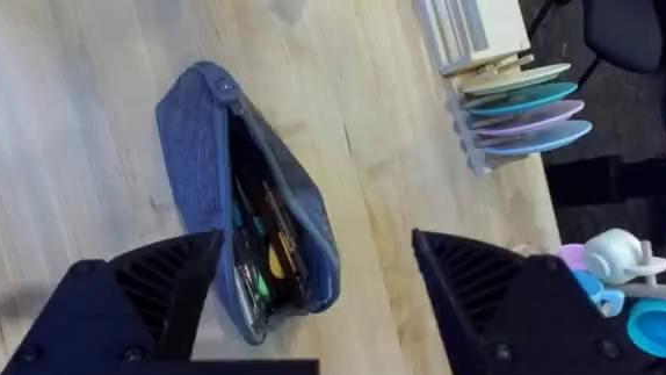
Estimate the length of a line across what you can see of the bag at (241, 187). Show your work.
True span ≈ 22.7 cm
Endpoints: (185, 71), (302, 314)
Span in pixels = sqrt((302 - 185)^2 + (314 - 71)^2) = 270 px
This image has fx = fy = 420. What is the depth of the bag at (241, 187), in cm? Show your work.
Distance = focal length * true span / span in pixels = 420 * 22.7 / 270 = 35.3 cm
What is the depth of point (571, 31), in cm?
221.6
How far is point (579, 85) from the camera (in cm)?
210.5
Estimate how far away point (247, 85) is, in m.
0.414
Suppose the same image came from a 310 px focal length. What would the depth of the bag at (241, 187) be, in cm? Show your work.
Distance = focal length * true span / span in pixels = 310 * 22.7 / 270 = 26.1 cm
